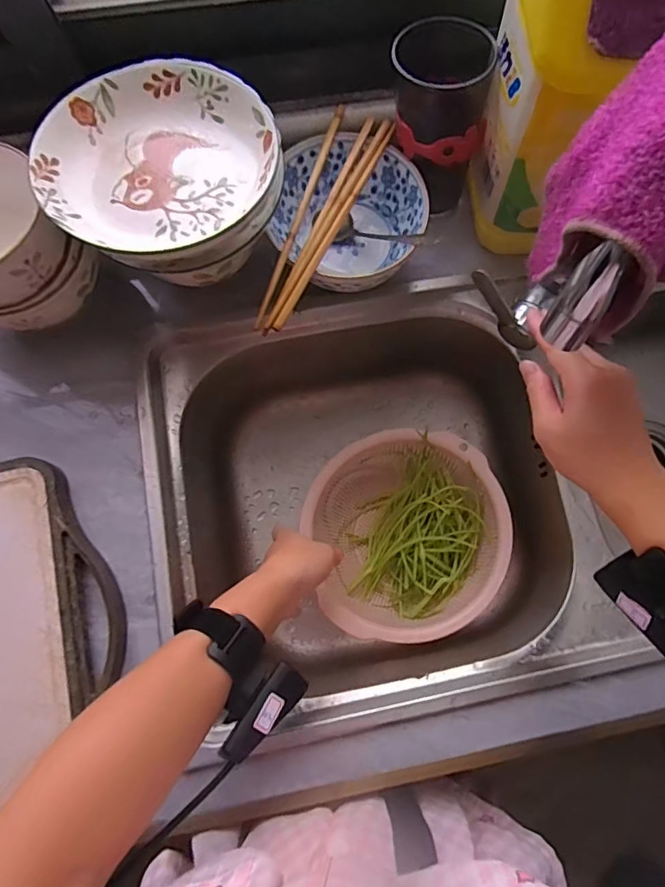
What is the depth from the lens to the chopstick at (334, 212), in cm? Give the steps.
Opposite edges: (383, 119), (260, 330)
Real span across the view ≈ 21.3 cm
Span in pixels = √((383 − 260)² + (330 − 119)²) = 244 px
Focal length ≈ 510 px
Depth = focal length × real span / span in pixels = 510 × 21.3 / 244 = 44.5 cm
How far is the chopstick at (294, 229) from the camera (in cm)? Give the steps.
Opposite edges: (340, 105), (257, 329)
Real span across the view ≈ 21.0 cm
Span in pixels = √((340 − 257)² + (329 − 105)²) = 239 px
Depth = focal length × real span / span in pixels = 510 × 21.0 / 239 = 44.8 cm
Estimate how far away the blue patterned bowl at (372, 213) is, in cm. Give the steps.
Opposite edges: (271, 217), (430, 217)
Real span across the view ≈ 15.2 cm
Span in pixels = 430 − 271 = 159 px
Depth = focal length × real span / span in pixels = 510 × 15.2 / 159 = 48.8 cm
